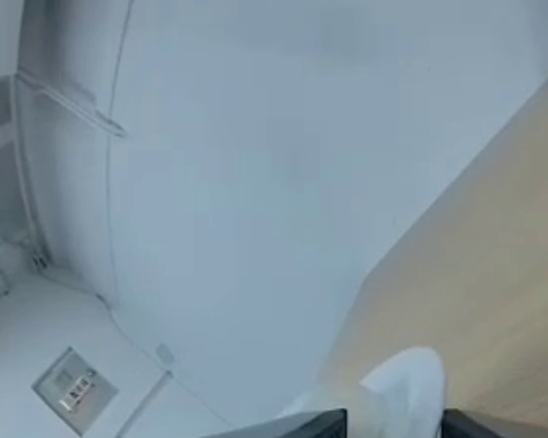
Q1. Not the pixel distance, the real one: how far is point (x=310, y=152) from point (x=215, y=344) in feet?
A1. I'd say 4.5 feet.

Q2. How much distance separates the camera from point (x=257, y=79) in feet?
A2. Its depth is about 3.2 feet.

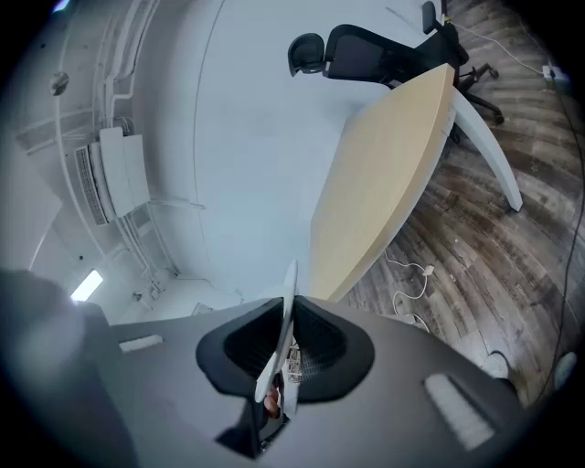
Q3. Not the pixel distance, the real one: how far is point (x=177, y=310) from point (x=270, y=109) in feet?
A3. I'd say 11.2 feet.

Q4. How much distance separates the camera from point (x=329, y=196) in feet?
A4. Its depth is about 2.9 feet.

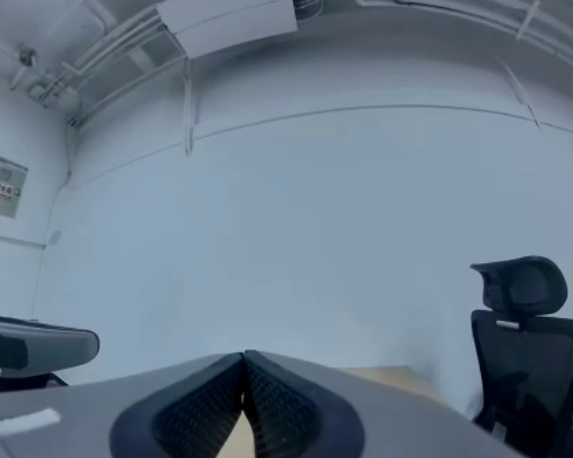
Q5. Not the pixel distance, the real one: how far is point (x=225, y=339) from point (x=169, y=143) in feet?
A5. I'd say 4.8 feet.

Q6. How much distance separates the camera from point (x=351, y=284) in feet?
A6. Its depth is about 3.1 feet.

